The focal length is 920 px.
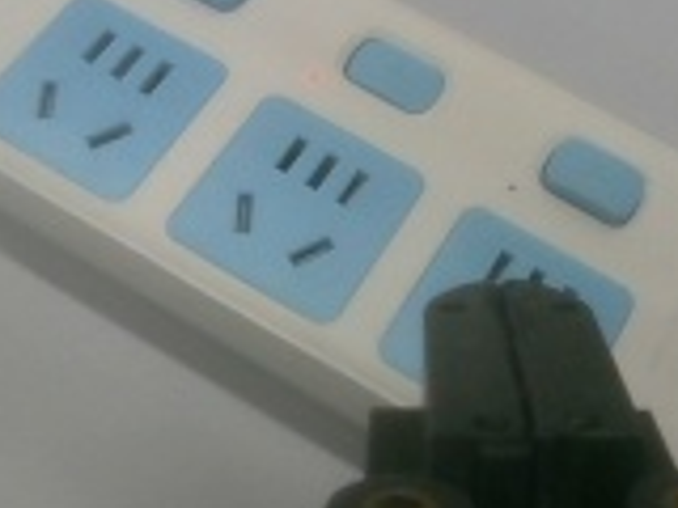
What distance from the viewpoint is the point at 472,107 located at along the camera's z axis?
173mm

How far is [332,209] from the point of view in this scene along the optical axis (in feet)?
0.534

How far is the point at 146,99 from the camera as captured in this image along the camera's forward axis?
171 millimetres

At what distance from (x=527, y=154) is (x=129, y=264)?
75 mm

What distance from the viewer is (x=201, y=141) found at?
168 mm

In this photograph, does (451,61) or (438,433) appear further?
(451,61)

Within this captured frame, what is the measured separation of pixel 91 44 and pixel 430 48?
63 millimetres

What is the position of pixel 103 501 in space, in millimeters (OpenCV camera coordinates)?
(-43, 46, 171)

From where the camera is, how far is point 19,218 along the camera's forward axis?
7.14 inches

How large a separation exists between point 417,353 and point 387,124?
0.044 meters

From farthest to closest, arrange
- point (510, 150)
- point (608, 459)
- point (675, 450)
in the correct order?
point (510, 150)
point (675, 450)
point (608, 459)

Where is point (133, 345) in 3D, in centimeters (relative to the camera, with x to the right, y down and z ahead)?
(-4.0, 1.8, 18.3)

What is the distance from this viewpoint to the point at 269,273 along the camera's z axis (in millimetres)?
158

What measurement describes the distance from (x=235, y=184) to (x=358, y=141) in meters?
0.023

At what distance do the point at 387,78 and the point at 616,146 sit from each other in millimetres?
45

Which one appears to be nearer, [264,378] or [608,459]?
[608,459]

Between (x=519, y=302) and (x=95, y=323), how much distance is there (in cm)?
10.1

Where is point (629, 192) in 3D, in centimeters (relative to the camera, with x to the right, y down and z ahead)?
(5.3, -1.1, 16.3)

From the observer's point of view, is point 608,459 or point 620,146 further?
point 620,146

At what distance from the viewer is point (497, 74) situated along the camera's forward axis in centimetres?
17.6

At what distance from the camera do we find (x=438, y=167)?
6.58 inches

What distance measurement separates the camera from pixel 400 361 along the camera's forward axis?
0.498ft

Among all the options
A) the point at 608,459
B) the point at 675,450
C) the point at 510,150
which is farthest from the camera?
the point at 510,150
